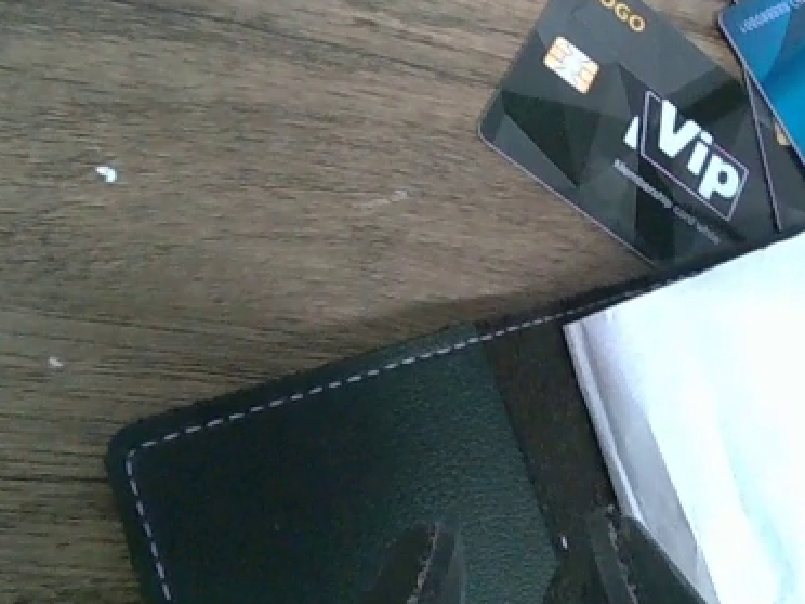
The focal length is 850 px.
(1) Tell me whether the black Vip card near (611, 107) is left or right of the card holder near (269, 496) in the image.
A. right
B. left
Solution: A
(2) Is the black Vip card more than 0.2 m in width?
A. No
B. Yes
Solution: A
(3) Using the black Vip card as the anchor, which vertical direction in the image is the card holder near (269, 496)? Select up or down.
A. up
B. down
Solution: B
